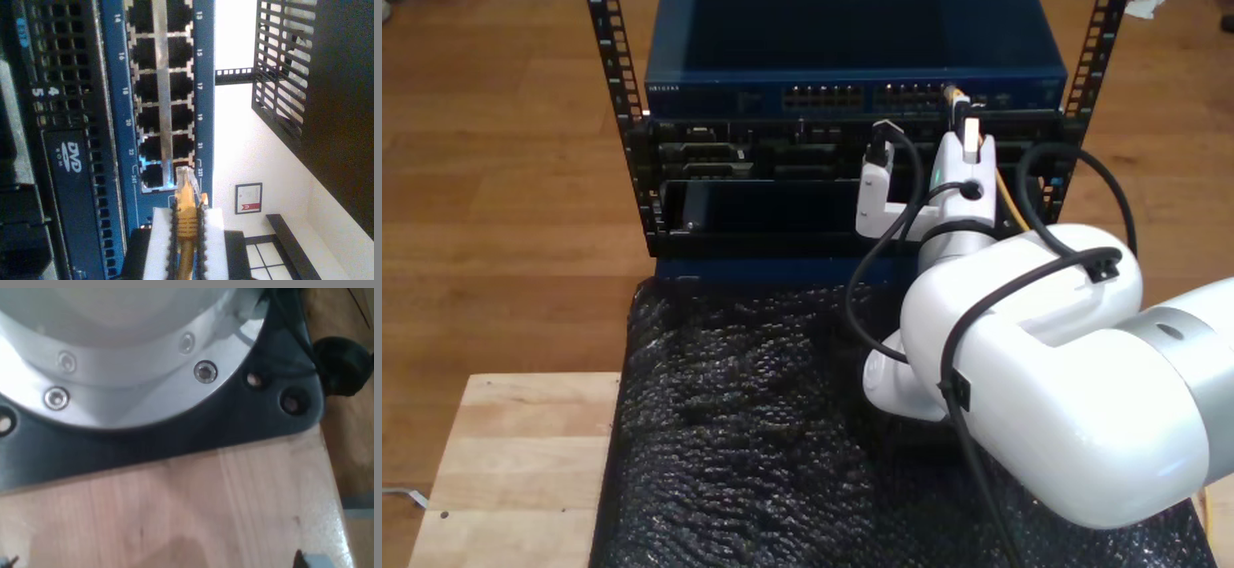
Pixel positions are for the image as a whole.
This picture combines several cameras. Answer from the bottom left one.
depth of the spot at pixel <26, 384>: 17 centimeters
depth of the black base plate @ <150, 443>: 18 centimeters
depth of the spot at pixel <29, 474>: 17 centimeters
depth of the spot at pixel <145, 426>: 17 centimeters
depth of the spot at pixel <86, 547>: 18 centimeters
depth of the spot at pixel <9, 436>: 18 centimeters
